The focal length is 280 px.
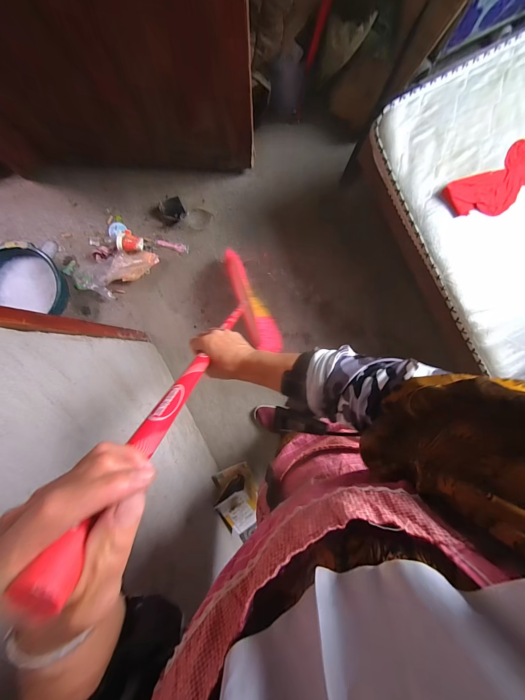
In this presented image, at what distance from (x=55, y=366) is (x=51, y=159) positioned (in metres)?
0.930

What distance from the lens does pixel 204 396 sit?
110.6 cm

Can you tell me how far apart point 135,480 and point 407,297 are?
116.5 centimetres

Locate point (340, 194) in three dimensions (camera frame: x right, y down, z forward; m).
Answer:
(0.308, -0.614, 1.105)

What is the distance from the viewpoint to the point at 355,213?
1.105 meters

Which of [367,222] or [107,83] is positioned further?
[367,222]

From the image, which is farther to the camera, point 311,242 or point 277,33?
point 311,242

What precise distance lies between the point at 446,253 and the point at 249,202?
0.729m

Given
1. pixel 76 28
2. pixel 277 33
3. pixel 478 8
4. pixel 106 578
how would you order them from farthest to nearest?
1. pixel 478 8
2. pixel 277 33
3. pixel 76 28
4. pixel 106 578

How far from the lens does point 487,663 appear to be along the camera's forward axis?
9.2 cm

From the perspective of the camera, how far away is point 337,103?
3.358 ft

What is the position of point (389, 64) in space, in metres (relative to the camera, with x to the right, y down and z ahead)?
(0.414, -0.925, 0.907)

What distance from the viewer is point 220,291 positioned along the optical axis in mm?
1115

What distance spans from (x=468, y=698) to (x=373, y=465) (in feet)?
0.508

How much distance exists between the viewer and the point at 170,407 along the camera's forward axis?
26.1 cm

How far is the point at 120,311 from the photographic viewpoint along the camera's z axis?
1086 mm

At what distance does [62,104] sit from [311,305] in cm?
104.5

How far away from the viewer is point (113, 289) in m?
1.072

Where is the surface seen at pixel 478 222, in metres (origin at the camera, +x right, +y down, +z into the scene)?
(0.614, -0.363, 0.794)

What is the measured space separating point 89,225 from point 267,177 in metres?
0.720

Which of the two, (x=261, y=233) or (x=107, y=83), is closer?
(x=107, y=83)

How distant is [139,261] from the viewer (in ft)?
3.537

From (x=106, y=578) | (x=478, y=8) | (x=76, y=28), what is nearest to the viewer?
(x=106, y=578)
